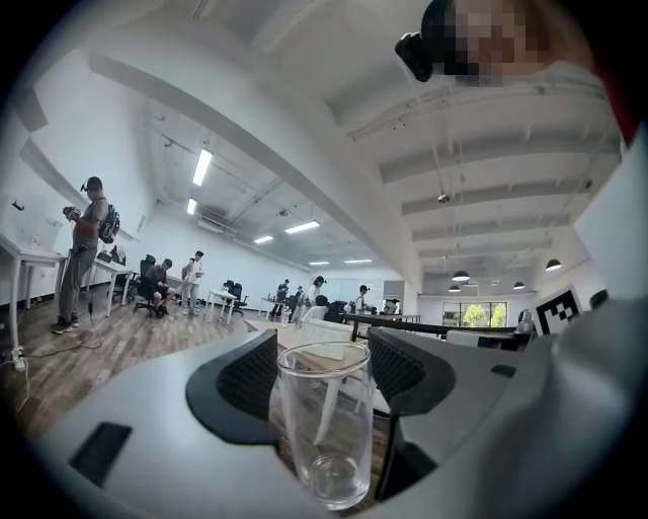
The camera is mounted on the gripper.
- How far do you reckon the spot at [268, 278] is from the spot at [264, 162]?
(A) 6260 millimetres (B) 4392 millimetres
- (A) 6260 millimetres
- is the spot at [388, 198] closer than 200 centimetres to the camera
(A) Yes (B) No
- (B) No
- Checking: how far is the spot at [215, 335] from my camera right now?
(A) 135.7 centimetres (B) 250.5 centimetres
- (B) 250.5 centimetres
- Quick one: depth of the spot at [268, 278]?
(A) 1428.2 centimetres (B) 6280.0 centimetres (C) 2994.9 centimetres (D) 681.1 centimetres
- (D) 681.1 centimetres
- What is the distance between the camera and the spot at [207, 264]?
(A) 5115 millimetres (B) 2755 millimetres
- (A) 5115 millimetres
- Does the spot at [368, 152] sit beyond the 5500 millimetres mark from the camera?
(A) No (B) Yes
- (A) No
